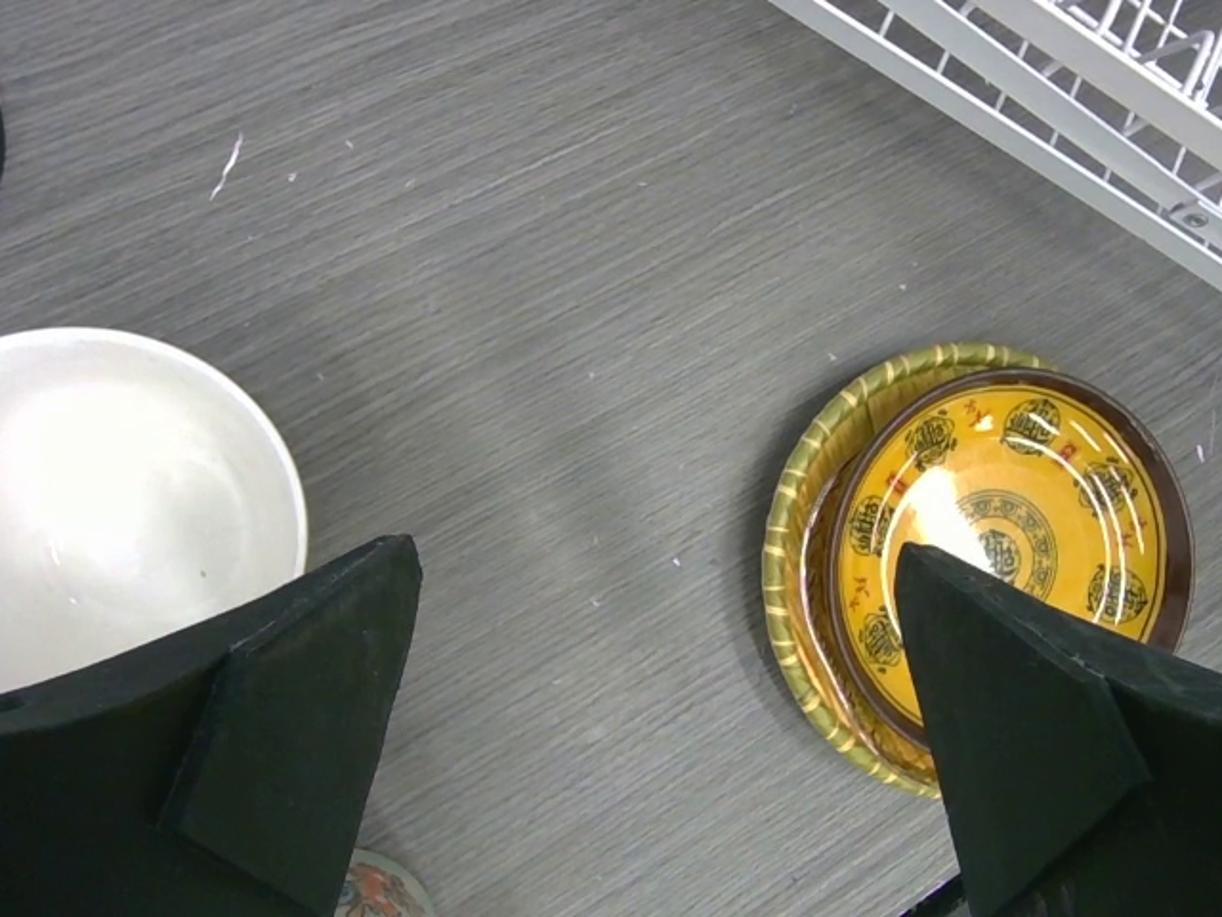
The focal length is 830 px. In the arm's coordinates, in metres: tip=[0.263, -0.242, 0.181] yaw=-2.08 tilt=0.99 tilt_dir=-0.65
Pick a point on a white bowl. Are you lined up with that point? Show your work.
White bowl: at (81, 488)
Spot straight below the gripper: (559, 555)
Offset right in the picture: about -0.156 m
Offset up in the picture: about 0.021 m
Picture right, in the arm's axes = (cos(yaw), sin(yaw)) = (cos(-2.08), sin(-2.08)) = (-0.487, -0.873)
Picture up, in the arm's axes = (-sin(yaw), cos(yaw)) = (0.873, -0.487)
Move = offset right * picture right + offset up * picture up = -0.156 * (-0.487, -0.873) + 0.021 * (0.873, -0.487) = (0.094, 0.126) m
Goal = tip + move = (0.263, -0.242) + (0.094, 0.126) = (0.357, -0.116) m
Distance to move = sqrt(0.094^2 + 0.126^2) = 0.157 m
Lined up (within 0.02 m)? 0.157 >= 0.02, so no
